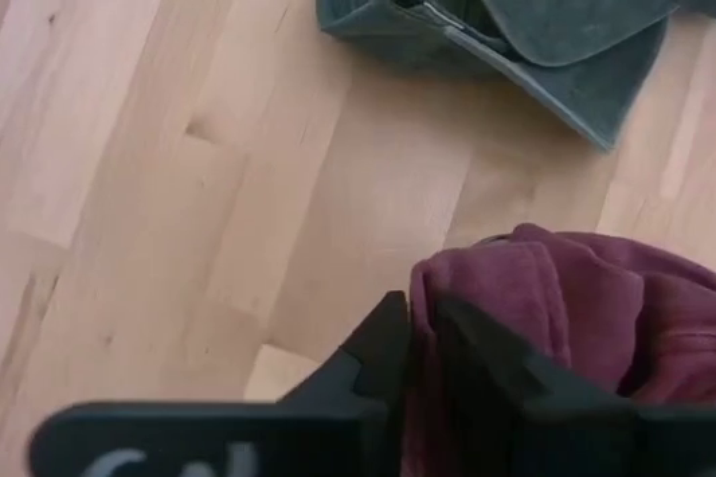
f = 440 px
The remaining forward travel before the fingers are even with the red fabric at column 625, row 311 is 1.1 in.
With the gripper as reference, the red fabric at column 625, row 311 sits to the right.
